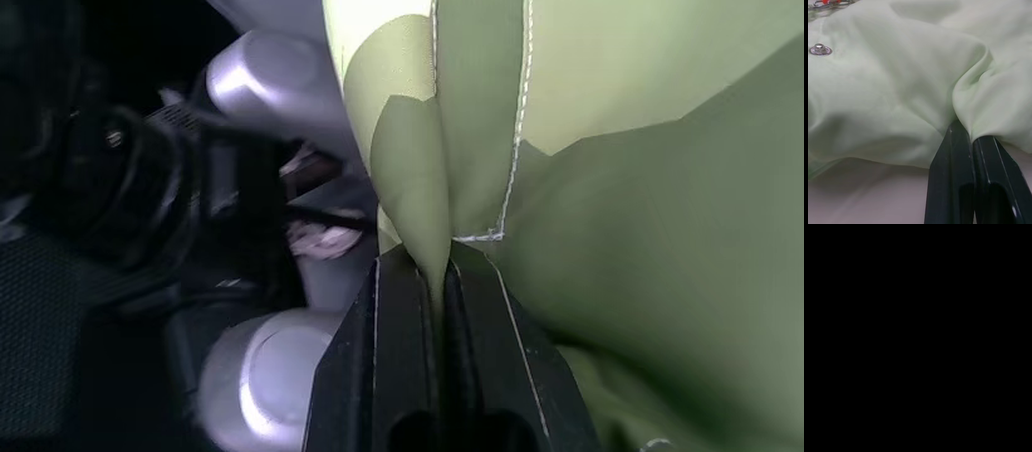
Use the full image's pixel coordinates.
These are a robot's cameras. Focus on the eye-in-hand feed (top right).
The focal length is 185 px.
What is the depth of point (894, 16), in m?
0.10
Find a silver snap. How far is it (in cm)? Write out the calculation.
Pixel: (819, 49)
Opposite edges: (809, 49), (831, 49)
Apparent span = 831 − 809 = 22 px
Actual span ≈ 1.2 cm
Distance from the camera = focal length × actual span / apparent span = 185 × 1.2 / 22 = 10.1 cm
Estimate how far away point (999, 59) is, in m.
0.10
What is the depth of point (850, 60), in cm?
9.3
